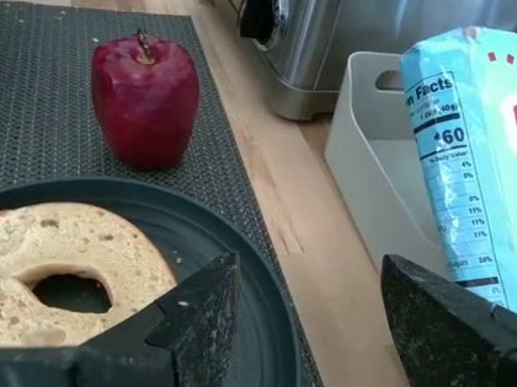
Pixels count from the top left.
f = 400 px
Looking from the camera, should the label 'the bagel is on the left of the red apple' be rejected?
No.

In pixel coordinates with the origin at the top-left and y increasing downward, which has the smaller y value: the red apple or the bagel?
The red apple.

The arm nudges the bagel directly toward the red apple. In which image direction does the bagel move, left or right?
Right.

